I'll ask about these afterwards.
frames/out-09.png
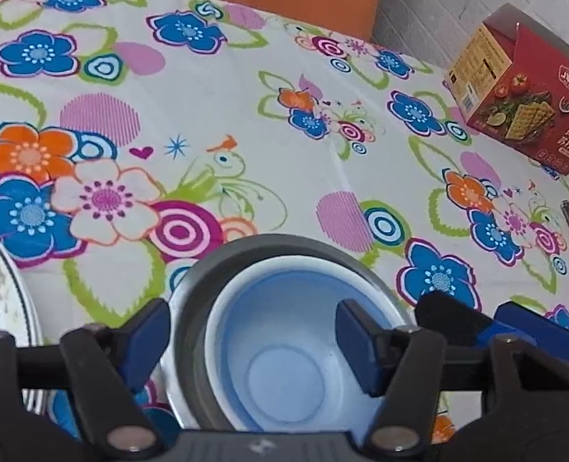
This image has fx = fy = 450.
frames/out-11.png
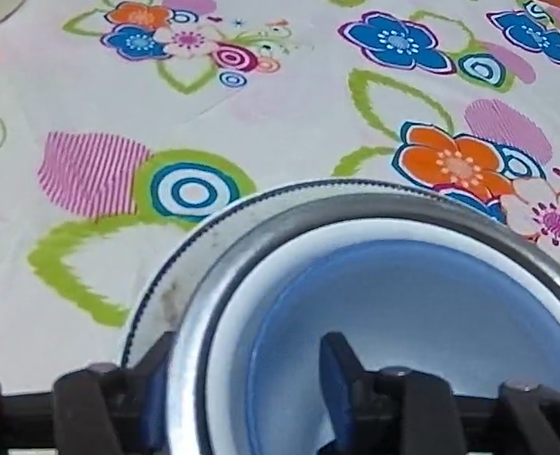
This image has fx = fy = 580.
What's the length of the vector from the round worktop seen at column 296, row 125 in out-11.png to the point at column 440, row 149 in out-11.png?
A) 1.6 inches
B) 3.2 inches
B

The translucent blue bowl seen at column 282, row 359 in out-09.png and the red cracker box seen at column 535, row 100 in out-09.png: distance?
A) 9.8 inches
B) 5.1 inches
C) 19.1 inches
C

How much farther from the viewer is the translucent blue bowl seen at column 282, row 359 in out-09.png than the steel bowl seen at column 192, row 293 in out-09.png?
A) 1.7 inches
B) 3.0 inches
A

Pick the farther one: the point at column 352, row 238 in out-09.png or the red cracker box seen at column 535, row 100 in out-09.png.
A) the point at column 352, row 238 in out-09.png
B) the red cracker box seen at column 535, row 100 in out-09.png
B

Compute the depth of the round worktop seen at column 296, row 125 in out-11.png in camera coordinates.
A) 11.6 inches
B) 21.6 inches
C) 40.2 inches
A

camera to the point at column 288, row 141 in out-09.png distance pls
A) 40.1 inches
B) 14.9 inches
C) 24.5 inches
B

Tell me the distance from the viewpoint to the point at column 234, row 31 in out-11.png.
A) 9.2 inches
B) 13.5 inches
B

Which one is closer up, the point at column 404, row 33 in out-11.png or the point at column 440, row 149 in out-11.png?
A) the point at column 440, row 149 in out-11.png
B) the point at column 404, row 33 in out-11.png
A

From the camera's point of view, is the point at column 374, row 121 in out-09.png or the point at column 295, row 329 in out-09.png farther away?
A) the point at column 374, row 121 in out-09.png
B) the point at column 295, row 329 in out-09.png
A

